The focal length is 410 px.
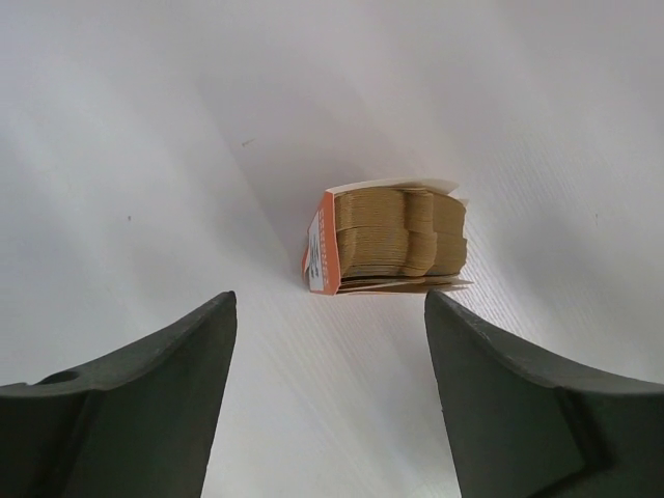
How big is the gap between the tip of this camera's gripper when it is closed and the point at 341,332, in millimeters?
193

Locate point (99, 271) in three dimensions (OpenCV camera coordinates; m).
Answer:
(-0.180, 0.014, 0.306)

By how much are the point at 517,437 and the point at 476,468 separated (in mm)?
28

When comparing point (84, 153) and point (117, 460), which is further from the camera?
point (84, 153)

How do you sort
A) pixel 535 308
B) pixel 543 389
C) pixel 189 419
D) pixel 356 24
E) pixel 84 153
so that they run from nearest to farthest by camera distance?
pixel 543 389 < pixel 189 419 < pixel 84 153 < pixel 356 24 < pixel 535 308

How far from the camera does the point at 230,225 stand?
1.048 ft

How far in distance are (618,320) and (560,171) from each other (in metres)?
0.150

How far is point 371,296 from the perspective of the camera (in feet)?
1.113

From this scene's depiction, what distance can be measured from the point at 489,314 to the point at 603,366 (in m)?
0.127

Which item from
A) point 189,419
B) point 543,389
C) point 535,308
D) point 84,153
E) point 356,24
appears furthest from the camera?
point 535,308

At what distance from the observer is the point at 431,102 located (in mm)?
341

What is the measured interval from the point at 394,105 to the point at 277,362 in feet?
0.764

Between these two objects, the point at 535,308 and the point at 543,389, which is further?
the point at 535,308

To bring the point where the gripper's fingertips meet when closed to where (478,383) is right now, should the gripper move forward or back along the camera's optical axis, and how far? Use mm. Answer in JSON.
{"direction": "back", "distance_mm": 54}

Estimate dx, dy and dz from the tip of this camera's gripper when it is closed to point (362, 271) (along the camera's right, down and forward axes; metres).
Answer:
(0.016, -0.007, 0.070)

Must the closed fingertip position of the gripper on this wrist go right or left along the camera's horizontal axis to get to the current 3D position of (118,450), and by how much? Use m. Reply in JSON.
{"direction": "left", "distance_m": 0.035}

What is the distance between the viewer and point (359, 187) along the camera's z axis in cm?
21.9

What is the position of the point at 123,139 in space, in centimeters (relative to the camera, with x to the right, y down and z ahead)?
(-16.1, -8.6, 30.6)

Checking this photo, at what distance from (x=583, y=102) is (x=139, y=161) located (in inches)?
15.11

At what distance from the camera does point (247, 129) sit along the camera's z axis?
31.9 centimetres

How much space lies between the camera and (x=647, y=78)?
372mm

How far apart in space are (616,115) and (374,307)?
0.285 m

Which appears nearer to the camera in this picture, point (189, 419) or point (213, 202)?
point (189, 419)

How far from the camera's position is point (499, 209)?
35.4 centimetres

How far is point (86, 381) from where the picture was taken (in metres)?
0.071

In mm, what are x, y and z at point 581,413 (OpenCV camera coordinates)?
(34, 23, 56)

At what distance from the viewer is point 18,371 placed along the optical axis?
0.980ft
